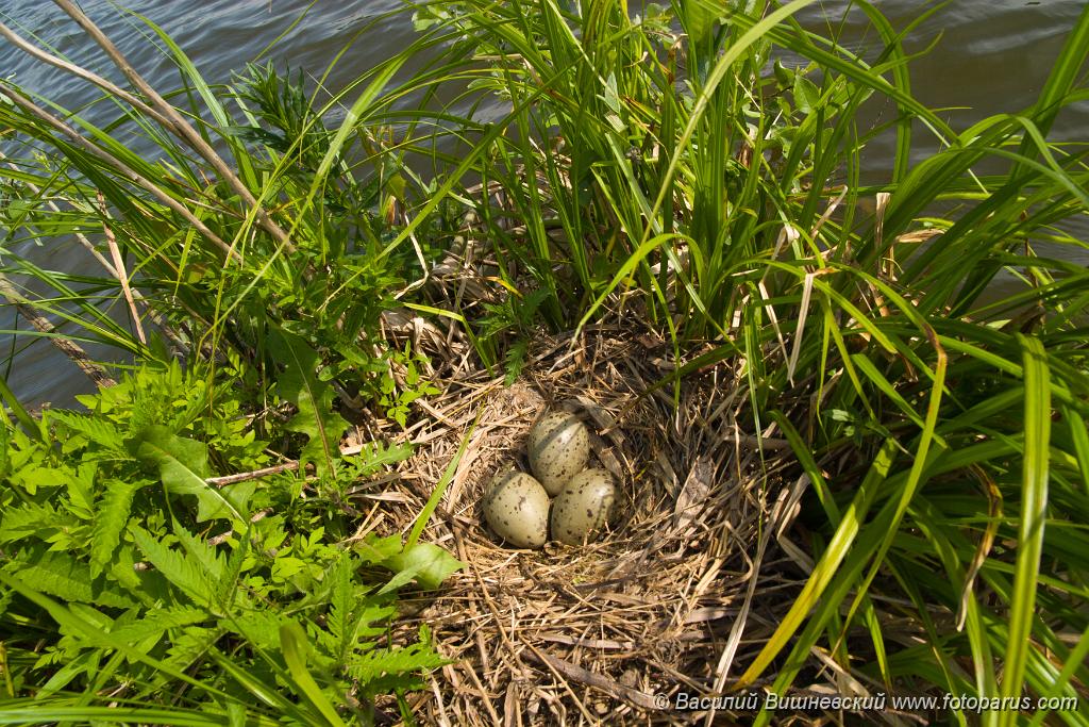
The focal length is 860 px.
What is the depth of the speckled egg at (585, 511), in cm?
54.3
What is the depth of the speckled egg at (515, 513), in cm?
54.7
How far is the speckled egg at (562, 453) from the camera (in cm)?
56.5
